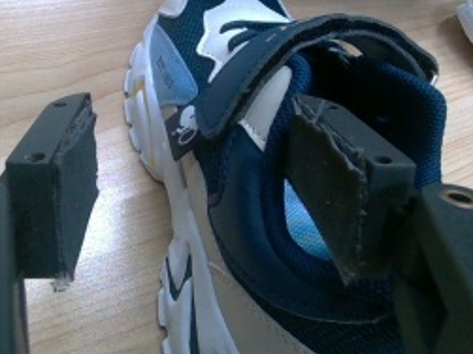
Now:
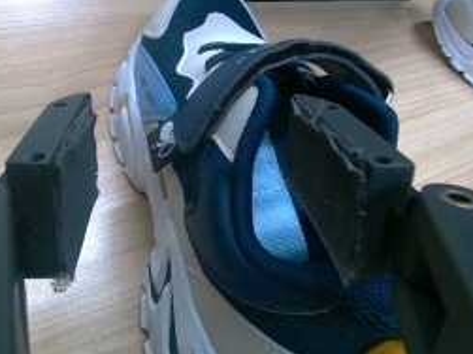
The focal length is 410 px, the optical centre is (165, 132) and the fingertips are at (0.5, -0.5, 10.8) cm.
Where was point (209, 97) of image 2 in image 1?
[234, 79]
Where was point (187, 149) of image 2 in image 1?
[211, 136]
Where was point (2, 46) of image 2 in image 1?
[11, 26]
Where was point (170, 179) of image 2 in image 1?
[191, 168]
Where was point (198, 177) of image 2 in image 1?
[224, 166]
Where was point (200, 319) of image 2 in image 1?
[224, 318]
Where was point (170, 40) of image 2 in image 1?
[189, 19]
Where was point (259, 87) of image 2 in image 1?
[292, 67]
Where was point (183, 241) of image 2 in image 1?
[206, 235]
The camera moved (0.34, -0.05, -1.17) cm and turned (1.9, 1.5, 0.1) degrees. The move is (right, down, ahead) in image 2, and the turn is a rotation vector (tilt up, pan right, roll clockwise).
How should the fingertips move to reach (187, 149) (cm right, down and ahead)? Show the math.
Match in image 1: (211, 136)
Lens distortion: small
With the camera's turn undone = (211, 136) rotated by (-1.9, -1.5, -0.1) degrees = (200, 150)
Parallax in x = 200 − 187 = 13 px
Pixels from centre = 200 − 165 = 35 px
Depth = (focal length × move right − pixels from centre × move ahead) ÷ parallax = (410 × 0.34 − 35 × (-1.17)) ÷ 13 = (139.4 − (-40.95)) ÷ 13 = 180.35 ÷ 13 = 13.9 cm
Right of the camera = (x − centre x) × depth ÷ focal length = (187 − 165) × 13.9 ÷ 410 = 0.7 cm
Down from the camera = (y − centre y) × depth ÷ focal length = (149 − 132) × 13.9 ÷ 410 = 0.6 cm
From the fingertips = (right, down, depth) − fingertips = (0.7, 0.6, 13.9) − (0.5, -0.5, 10.8) = (0.2, 1.1, 3.1) cm
Would closing now pinch that exact spot? no
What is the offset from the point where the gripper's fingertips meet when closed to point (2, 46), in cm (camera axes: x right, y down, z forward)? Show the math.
Match in image 1: (11, 26)
Lens distortion: small
With the camera's turn undone = (11, 26) rotated by (-1.9, -1.5, -0.1) degrees = (0, 40)
Parallax in y = 40 − 46 = -6 px, too small to triangulate
Depth ≈ 22.4 cm
Right of the camera = (x − centre x) × depth ÷ focal length = (2 − 165) × 22.4 ÷ 410 = -8.9 cm
Down from the camera = (y − centre y) × depth ÷ focal length = (46 − 132) × 22.4 ÷ 410 = -4.7 cm
From the fingertips = (right, down, depth) − fingertips = (-8.9, -4.7, 22.4) − (0.5, -0.5, 10.8) = (-9.4, -4.2, 11.6) cm
Would closing now pinch that exact spot? no
